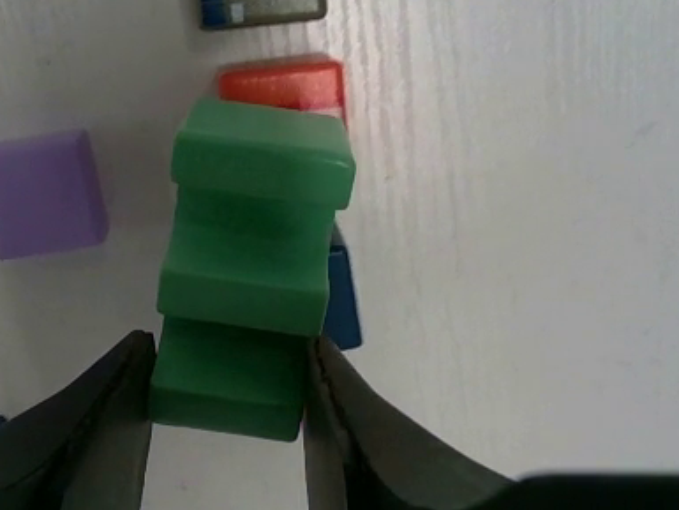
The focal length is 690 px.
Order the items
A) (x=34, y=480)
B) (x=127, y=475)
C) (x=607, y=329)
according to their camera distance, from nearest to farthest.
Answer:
(x=34, y=480) → (x=127, y=475) → (x=607, y=329)

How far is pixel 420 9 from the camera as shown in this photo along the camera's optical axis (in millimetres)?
188

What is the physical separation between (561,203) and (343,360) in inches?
4.56

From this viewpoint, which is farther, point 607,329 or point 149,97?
point 607,329

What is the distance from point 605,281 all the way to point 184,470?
0.489 feet

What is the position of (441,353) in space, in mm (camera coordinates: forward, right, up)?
(226, 32, -32)

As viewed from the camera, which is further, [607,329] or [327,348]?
[607,329]

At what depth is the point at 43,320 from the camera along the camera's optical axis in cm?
20.1

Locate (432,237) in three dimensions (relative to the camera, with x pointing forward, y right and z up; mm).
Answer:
(211, 27, 5)

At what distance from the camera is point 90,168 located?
18.3cm

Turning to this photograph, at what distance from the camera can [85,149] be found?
0.591 ft

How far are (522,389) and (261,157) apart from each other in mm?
152

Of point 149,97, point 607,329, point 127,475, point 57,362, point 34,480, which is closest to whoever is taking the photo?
point 34,480

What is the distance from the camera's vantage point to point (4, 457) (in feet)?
0.25

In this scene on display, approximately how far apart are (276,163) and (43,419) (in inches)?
2.16

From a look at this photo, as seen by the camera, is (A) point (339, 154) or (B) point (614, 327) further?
(B) point (614, 327)

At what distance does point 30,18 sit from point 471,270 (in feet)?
0.47

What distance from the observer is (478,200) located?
209mm

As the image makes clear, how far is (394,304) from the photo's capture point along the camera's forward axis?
21.7 centimetres

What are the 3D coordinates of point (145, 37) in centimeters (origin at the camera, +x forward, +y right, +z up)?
(17.9, -5.1, 5.8)

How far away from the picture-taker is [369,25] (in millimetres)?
187

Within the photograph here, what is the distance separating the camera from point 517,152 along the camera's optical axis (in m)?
0.21

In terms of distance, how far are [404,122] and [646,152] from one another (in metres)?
0.07
